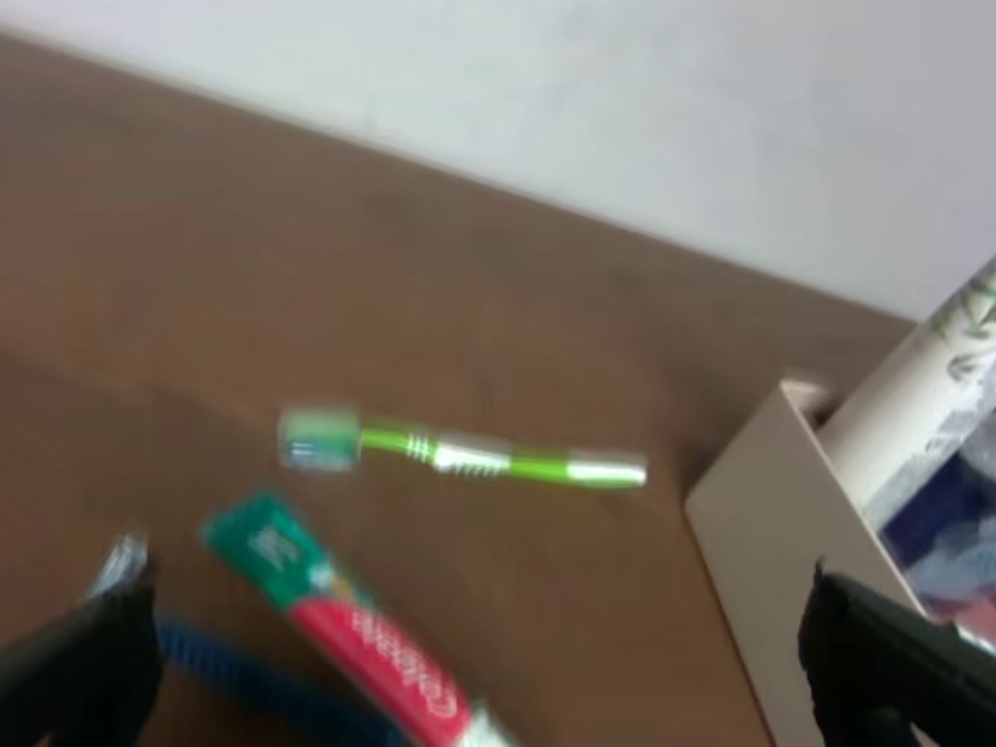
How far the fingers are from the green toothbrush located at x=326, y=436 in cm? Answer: 23.3
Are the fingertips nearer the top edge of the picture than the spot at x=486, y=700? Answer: yes
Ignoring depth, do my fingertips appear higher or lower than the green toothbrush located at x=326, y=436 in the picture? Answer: lower
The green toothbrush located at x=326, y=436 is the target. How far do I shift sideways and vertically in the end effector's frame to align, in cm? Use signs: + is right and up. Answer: (-6.6, -9.4)
